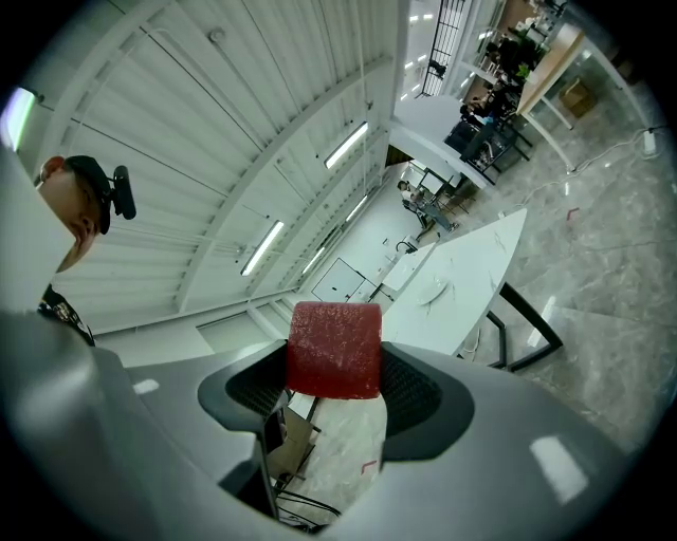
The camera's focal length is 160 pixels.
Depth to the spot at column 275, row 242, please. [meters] Depth: 3.58 m.
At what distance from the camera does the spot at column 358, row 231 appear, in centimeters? Estimated at 514 cm.
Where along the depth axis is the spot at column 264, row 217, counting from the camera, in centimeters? Somewhere near 271 cm.
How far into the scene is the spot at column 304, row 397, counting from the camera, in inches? 102 in or so.
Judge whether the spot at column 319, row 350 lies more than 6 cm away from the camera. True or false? true
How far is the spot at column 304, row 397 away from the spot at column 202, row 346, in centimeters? About 212 cm apart.
